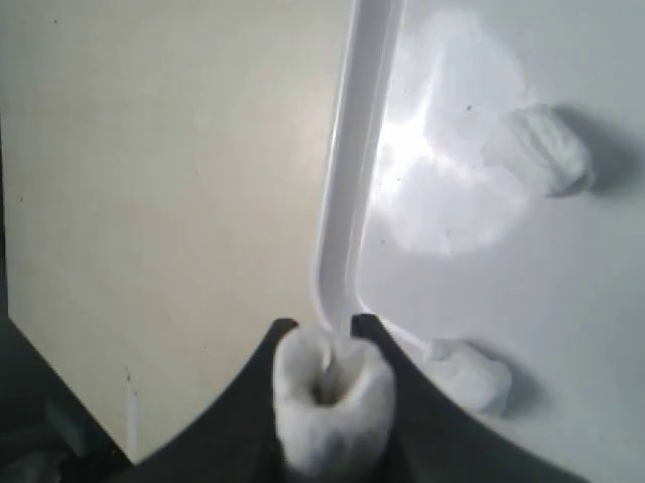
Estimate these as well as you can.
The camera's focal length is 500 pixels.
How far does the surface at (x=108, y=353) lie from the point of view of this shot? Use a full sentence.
Measured from the camera, the surface at (x=108, y=353) is 426mm away.
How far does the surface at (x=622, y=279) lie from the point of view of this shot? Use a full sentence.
Measured from the camera, the surface at (x=622, y=279) is 140mm away.
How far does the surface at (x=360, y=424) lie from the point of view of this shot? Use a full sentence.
Measured from the camera, the surface at (x=360, y=424) is 66mm away.
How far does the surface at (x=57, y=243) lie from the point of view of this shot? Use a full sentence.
Measured from the camera, the surface at (x=57, y=243) is 500mm away.
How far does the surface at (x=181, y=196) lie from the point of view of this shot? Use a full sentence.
Measured from the camera, the surface at (x=181, y=196) is 317mm away.
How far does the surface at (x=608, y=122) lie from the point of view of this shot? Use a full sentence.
Measured from the camera, the surface at (x=608, y=122) is 139mm away.
